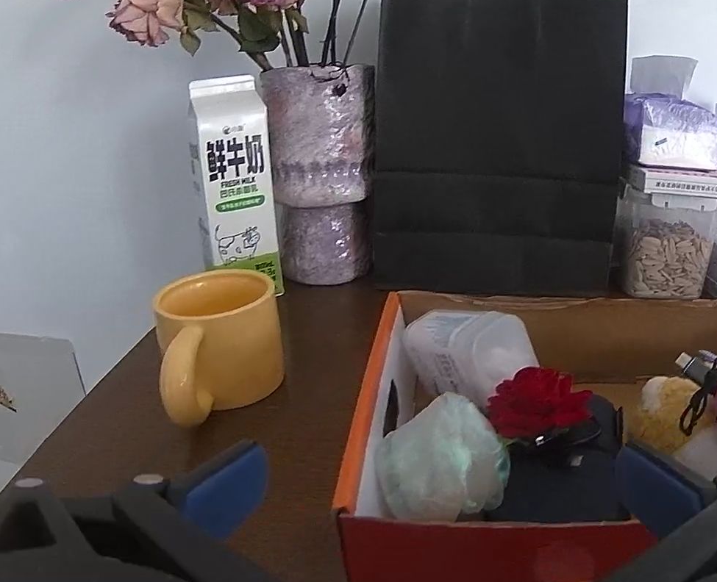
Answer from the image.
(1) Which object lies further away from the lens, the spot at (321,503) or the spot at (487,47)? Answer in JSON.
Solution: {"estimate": "spot at (487,47)"}
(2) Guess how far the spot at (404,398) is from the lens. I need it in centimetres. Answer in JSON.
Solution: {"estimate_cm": 34.9}
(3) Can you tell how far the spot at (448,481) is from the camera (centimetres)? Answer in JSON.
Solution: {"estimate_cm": 22.7}
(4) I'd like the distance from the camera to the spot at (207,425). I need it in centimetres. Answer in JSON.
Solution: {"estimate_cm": 37.0}
